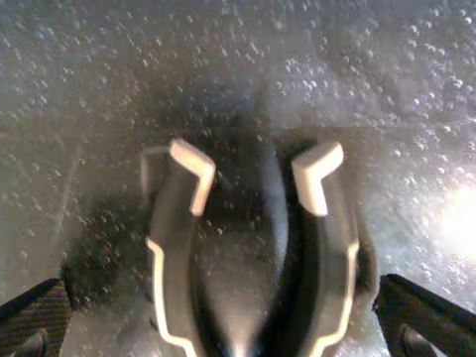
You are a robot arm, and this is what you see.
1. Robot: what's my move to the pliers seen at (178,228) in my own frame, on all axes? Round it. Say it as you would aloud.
left by one centimetre, up by three centimetres, back by zero centimetres
